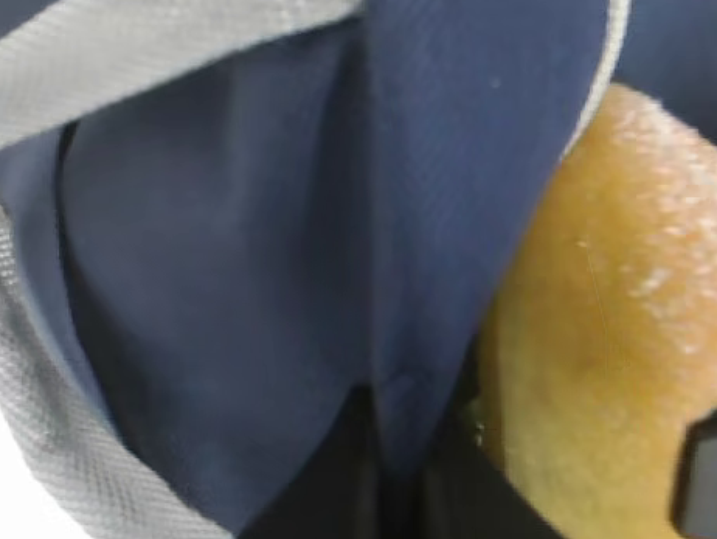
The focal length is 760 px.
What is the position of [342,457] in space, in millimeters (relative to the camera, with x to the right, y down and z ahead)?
(-2, 23, 92)

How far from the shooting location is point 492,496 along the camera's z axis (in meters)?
0.08

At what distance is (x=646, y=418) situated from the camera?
11.3cm

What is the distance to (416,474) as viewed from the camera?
9.3 centimetres

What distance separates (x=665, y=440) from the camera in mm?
113

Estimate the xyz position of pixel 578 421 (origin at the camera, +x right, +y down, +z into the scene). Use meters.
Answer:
(0.034, 0.023, 0.116)

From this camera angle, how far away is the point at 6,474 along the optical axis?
253 mm

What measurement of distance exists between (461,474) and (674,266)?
0.05m

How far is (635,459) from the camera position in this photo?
0.374 feet

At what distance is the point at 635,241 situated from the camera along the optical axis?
11.6 centimetres

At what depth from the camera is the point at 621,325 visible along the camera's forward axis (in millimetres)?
115

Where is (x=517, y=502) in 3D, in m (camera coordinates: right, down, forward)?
(0.017, 0.026, 0.083)

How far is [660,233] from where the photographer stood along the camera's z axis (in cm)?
11.6
